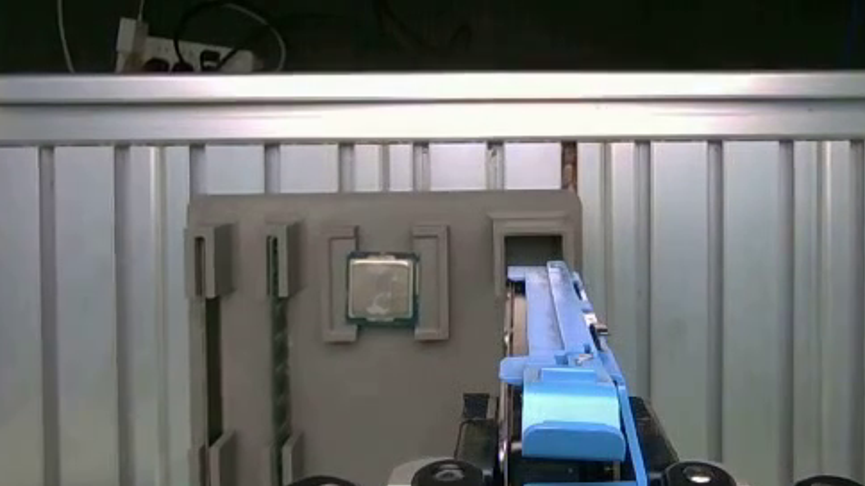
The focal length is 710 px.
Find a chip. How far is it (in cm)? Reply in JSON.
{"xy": [381, 286], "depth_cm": 35.8}
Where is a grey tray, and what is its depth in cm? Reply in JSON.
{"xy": [310, 444], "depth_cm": 37.0}
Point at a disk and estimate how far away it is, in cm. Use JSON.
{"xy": [556, 336], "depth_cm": 18.0}
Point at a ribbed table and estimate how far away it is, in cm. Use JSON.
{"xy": [844, 320], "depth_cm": 38.8}
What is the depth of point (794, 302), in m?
0.387
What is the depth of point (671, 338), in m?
0.385
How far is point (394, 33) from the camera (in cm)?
120.8
